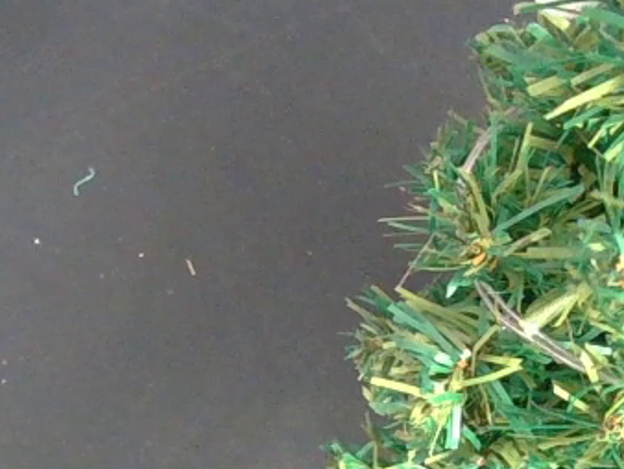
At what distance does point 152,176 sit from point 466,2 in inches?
8.78

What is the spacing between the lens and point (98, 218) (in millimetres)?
408

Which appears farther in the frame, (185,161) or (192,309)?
(185,161)

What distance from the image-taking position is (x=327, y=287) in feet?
1.304

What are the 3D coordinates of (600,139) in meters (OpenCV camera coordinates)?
(0.056, -0.018, 0.147)

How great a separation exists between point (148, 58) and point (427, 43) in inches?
6.67

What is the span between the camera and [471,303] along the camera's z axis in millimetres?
161

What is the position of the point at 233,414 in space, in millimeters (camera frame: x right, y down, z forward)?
(-41, 93, 368)

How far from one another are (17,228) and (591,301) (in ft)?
1.135

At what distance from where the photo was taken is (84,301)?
1.276 ft

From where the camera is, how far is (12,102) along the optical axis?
43.5 centimetres

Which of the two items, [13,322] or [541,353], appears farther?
[13,322]

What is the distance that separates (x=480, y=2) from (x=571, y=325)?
0.372 m

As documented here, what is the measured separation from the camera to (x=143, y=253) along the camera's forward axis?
0.401 m

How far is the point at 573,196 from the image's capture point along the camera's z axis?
0.479 ft

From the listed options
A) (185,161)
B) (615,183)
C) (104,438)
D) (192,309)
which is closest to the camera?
(615,183)

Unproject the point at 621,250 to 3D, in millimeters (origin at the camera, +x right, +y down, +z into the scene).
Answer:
(54, 3, 129)

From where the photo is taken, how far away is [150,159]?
42.3 cm

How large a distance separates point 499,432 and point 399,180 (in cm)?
27.5

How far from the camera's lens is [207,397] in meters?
0.371

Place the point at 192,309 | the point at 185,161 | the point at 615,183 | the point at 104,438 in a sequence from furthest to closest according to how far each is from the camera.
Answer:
the point at 185,161 > the point at 192,309 > the point at 104,438 > the point at 615,183

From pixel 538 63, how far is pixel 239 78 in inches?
12.03

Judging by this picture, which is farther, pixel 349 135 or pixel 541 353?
pixel 349 135
